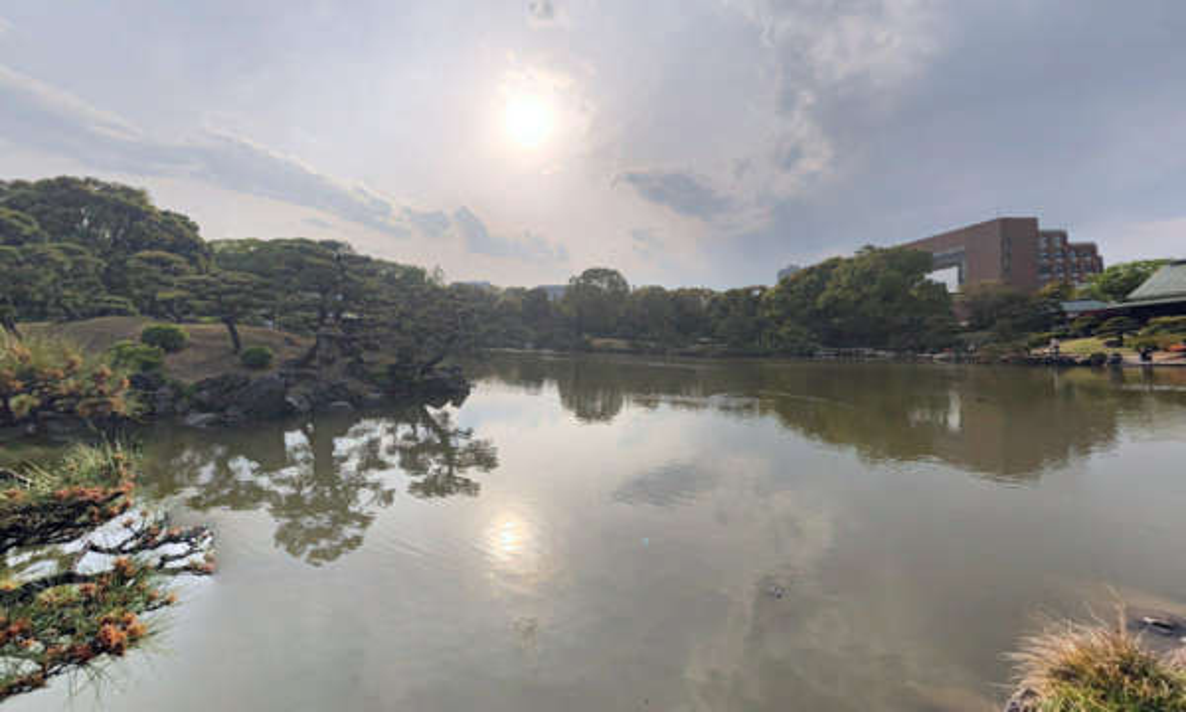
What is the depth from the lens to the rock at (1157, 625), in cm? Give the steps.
Edges: (1140, 621), (1180, 629)
Actual size across the line of sight ≈ 34.1 cm
Size in the image = √((1180 - 1140)² + (629 - 621)²) = 41 px
Focal length ≈ 450 px
Distance from the camera = focal length × actual size / size in the image = 450 × 34.1 / 41 = 374.3 cm
